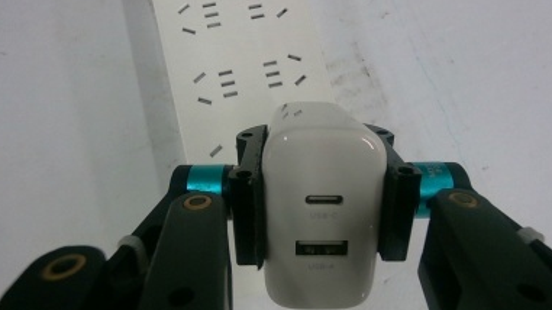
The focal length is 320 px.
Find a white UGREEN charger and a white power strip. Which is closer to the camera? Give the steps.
White UGREEN charger: at (323, 162), depth ≈ 8.1 cm
White power strip: at (242, 49), depth ≈ 17.6 cm
Comparison: 8.1 < 17.6
Answer: white UGREEN charger
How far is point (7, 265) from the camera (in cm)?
17.8
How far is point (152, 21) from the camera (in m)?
0.21
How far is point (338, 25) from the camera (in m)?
0.21
